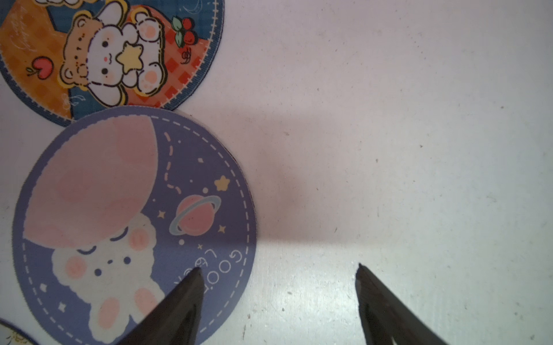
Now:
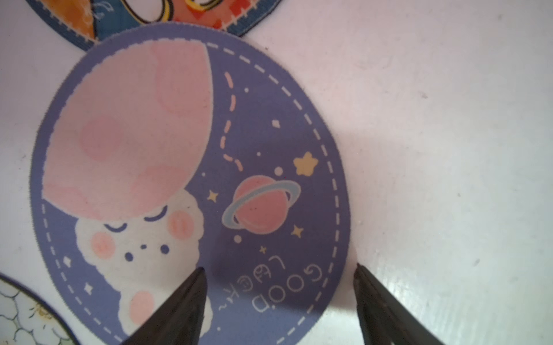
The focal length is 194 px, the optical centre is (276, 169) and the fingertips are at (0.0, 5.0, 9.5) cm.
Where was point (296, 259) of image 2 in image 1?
[223, 248]
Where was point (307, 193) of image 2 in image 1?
[225, 201]
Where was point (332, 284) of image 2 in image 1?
[249, 262]
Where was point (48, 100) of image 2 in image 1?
[33, 162]
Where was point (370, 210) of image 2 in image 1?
[267, 206]
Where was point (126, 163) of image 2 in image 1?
[95, 200]
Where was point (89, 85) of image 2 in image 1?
[66, 149]
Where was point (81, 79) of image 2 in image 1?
[60, 145]
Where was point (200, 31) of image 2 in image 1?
[145, 109]
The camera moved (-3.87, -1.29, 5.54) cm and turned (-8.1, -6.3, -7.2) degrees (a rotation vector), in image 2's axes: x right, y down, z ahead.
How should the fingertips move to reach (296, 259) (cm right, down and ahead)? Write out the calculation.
Match in image 1: (223, 248)
Lens distortion: small
Corrected for the turn = (223, 248) rotated by (8.1, 6.3, 7.2) degrees = (240, 211)
Parallax in x = 240 - 296 = -56 px
Pixels from centre = 240 - 276 = -36 px
Depth = (focal length * move right - pixels from centre * move ahead) / parallax = (194 * (-3.87) - (-36) * 5.54) / (-56) = (-750.78 - (-199.44)) / (-56) = -551.34 / (-56) = 9.8 cm
Right of the camera: about 1.0 cm
Down from the camera: about 4.3 cm
From the fingertips = (right, down, depth) - fingertips = (1.0, 4.3, 9.8) - (0.0, 5.0, 9.5) = (1.0, -0.7, 0.3) cm
Between the fingers? maybe
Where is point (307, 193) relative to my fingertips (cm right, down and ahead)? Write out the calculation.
Match in image 1: (225, 201)
Lens distortion: small
Corrected for the turn = (225, 201) rotated by (8.1, 6.3, 7.2) degrees = (246, 168)
Parallax in x = 246 - 307 = -61 px
Pixels from centre = 246 - 276 = -30 px
Depth = (focal length * move right - pixels from centre * move ahead) / parallax = (194 * (-3.87) - (-30) * 5.54) / (-61) = (-750.78 - (-166.2)) / (-61) = -584.58 / (-61) = 9.6 cm
Right of the camera = (x - centre x) * depth / focal length = (307 - 276) * 9.6 / 194 = 1.5 cm
Down from the camera = (y - centre y) * depth / focal length = (193 - 169) * 9.6 / 194 = 1.2 cm
From the fingertips = (right, down, depth) - fingertips = (1.5, 1.2, 9.6) - (0.0, 5.0, 9.5) = (1.5, -3.8, 0.1) cm
Between the fingers? no
